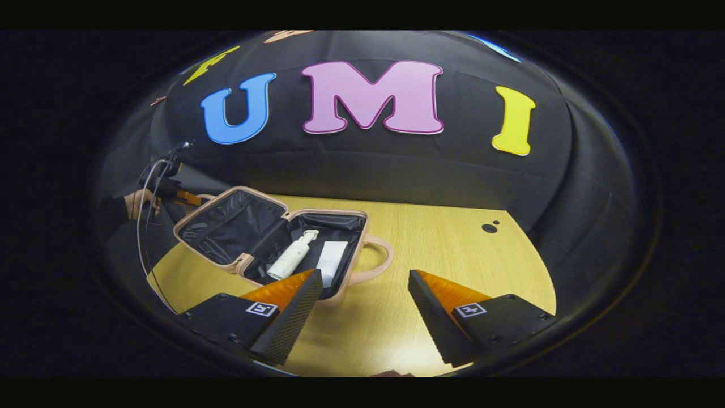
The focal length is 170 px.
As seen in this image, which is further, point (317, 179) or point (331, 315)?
point (317, 179)

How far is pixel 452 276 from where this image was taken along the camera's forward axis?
32.6 cm

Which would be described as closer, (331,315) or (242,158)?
(331,315)

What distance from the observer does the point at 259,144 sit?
45.0 cm

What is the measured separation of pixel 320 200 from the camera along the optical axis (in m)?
0.613

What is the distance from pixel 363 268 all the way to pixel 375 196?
0.303 m

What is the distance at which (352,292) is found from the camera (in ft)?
1.007

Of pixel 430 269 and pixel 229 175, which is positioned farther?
pixel 229 175

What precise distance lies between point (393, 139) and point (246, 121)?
1.612 feet

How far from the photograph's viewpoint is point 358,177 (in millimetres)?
524

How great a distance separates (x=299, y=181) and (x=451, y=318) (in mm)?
607

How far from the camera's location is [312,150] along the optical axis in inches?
18.18

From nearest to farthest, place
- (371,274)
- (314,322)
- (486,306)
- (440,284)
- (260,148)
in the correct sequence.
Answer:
(486,306), (440,284), (314,322), (371,274), (260,148)

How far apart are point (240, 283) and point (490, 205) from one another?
85.3 cm

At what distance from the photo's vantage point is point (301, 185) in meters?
0.581

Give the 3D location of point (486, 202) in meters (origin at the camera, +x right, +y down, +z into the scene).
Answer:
(0.460, -0.064, 0.508)

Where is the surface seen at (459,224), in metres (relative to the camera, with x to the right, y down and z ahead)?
(0.306, 0.025, 0.484)

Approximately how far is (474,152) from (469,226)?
10.51 inches

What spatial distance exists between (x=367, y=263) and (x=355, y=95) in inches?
18.43

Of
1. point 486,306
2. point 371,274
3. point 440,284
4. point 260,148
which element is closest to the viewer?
point 486,306

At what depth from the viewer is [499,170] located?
0.397 meters

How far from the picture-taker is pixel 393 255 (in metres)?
0.392

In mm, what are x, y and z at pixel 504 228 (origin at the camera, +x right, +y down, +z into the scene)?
(515, 45, 447)
